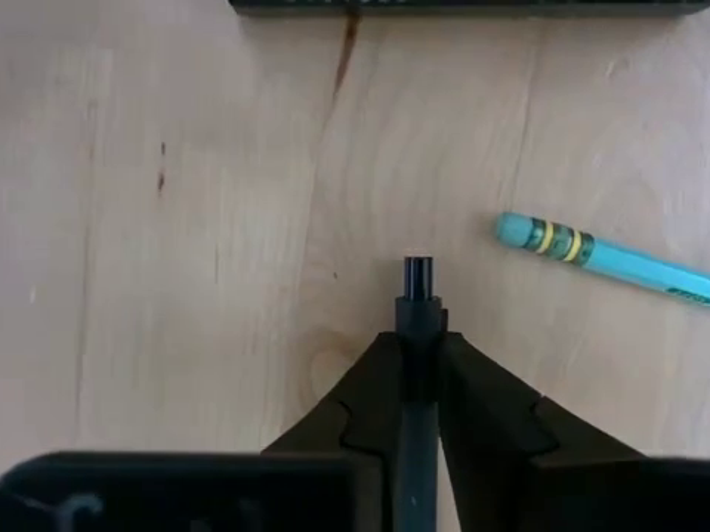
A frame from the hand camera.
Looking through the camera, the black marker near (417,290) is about 10cm away.
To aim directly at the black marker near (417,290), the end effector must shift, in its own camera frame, up.
